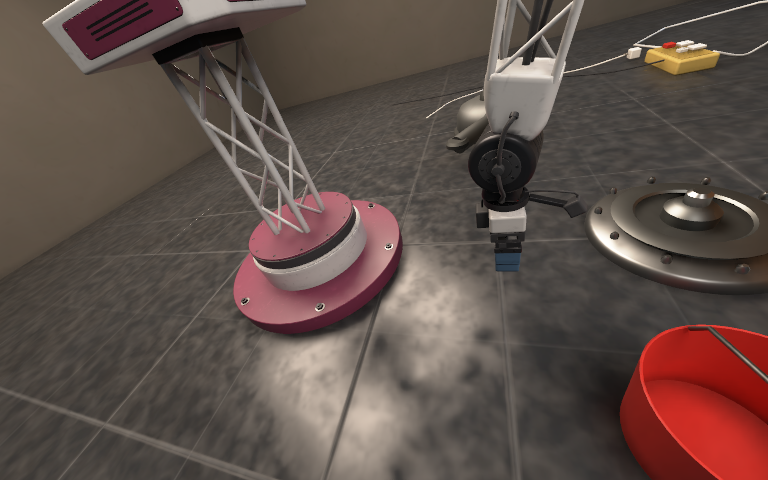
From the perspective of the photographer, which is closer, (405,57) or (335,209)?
(335,209)

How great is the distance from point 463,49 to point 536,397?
128.17 inches

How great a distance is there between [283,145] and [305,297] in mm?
1820

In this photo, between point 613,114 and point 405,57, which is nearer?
point 613,114

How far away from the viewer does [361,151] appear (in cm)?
159.7

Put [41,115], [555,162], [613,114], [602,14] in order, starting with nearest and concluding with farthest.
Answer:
[555,162]
[613,114]
[41,115]
[602,14]

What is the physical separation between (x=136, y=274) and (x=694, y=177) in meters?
2.006

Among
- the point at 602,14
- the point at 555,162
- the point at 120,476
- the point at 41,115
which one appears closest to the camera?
the point at 120,476

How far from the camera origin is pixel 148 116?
91.86 inches

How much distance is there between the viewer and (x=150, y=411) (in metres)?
0.642

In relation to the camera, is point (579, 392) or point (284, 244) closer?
point (579, 392)

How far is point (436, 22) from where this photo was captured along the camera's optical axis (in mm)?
2686

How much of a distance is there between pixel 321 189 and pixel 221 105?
8.352ft

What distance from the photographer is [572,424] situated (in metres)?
0.422

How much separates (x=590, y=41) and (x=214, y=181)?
9.894 feet

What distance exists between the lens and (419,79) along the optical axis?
272.2 cm

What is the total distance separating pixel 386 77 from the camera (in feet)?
10.229

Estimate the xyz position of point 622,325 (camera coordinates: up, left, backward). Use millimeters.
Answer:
(-161, -449, -510)

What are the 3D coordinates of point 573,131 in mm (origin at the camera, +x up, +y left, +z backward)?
(444, -776, -1111)

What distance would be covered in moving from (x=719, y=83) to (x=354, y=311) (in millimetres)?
1686

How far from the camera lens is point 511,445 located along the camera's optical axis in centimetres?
42.3

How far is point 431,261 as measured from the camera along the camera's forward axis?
2.521 feet

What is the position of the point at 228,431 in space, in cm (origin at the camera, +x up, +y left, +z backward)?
(-39.3, 31.9, -55.7)
